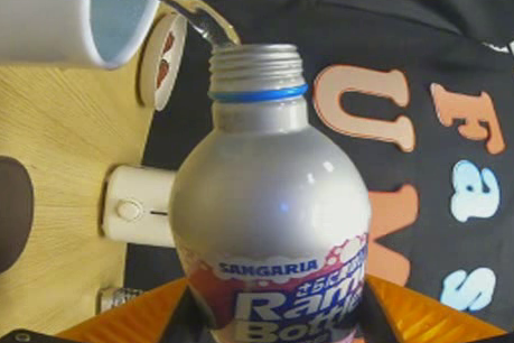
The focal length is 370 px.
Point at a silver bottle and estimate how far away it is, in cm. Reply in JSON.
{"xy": [268, 189], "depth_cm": 9.2}
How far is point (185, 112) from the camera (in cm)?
78.5
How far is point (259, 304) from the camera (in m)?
0.099
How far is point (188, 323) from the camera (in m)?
0.114
